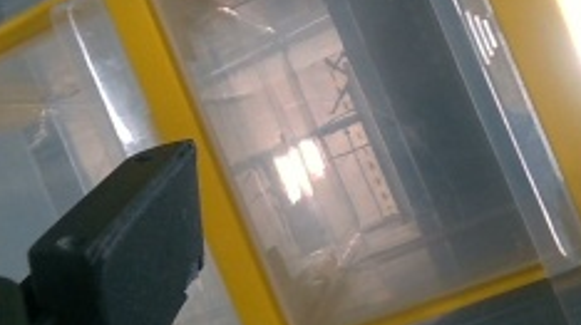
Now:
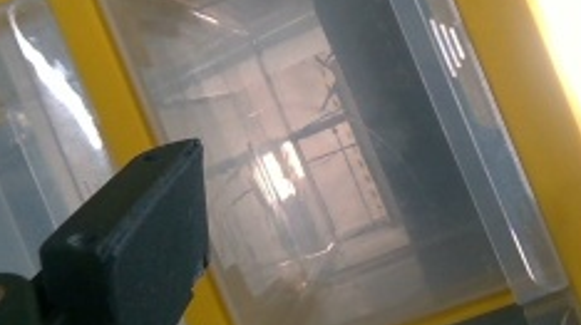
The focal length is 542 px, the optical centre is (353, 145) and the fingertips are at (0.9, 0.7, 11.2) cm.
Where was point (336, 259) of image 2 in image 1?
[361, 248]
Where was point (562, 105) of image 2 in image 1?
out of view
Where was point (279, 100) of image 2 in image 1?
[304, 97]
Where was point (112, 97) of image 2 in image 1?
[164, 90]
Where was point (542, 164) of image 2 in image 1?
[569, 147]
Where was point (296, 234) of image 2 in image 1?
[326, 224]
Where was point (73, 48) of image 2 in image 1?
[127, 43]
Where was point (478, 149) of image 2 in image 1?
[511, 132]
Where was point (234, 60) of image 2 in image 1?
[261, 58]
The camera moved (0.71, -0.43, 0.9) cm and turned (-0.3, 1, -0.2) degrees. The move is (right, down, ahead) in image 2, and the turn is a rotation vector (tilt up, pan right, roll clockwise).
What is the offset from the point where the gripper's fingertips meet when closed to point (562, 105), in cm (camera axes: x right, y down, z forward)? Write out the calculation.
Same point in image 1: out of view, so can't triangulate
Estimated depth ≈ 12.0 cm
Right of the camera = (x - centre x) × depth / focal length = (562 - 353) × 12.0 / 542 = 4.6 cm
Down from the camera = (y - centre y) × depth / focal length = (105 - 145) × 12.0 / 542 = -0.9 cm
Offset = (right, down, depth) - fingertips = (4.6, -0.9, 12.0) - (0.9, 0.7, 11.2) = (3.7, -1.6, 0.8) cm
Would the fingertips close on that exact spot? maybe
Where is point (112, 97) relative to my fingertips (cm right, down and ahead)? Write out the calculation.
Same point in image 1: (164, 90)
Lens distortion: small
With the camera's turn undone = (164, 90) rotated by (0.3, -1, 0.2) degrees = (153, 86)
Disparity in x = 153 - 112 = 41 px
Pixels from centre = 153 - 353 = -200 px
Depth = (focal length × move right - pixels from centre × move ahead) / disparity = (542 × 0.71 - (-200) × 0.9) / 41 = (384.82 - (-180)) / 41 = 564.82 / 41 = 13.8 cm
Right of the camera = (x - centre x) × depth / focal length = (112 - 353) × 13.8 / 542 = -6.1 cm
Down from the camera = (y - centre y) × depth / focal length = (97 - 145) × 13.8 / 542 = -1.2 cm
Offset = (right, down, depth) - fingertips = (-6.1, -1.2, 13.8) - (0.9, 0.7, 11.2) = (-7.0, -1.9, 2.6) cm
Would the fingertips close on that exact spot? no
